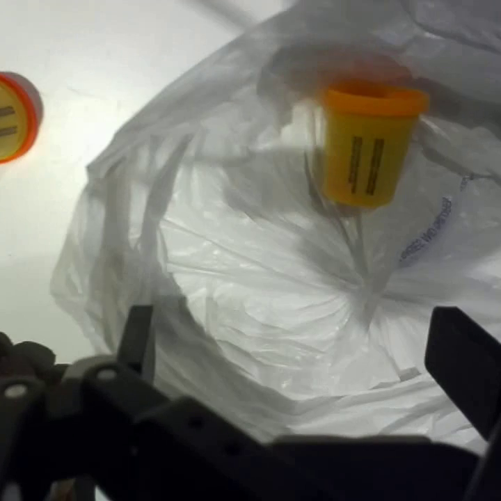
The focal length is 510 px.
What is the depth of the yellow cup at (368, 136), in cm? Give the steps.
True size ≈ 6.0 cm
Edges: (356, 205), (378, 83)
Apparent size = √((378 − 356)² + (205 − 83)²) = 124 px
Distance = focal length × true size / apparent size = 510 × 6.0 / 124 = 24.7 cm
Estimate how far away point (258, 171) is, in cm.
29.2
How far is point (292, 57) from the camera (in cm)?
22.7
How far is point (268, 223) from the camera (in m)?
0.301
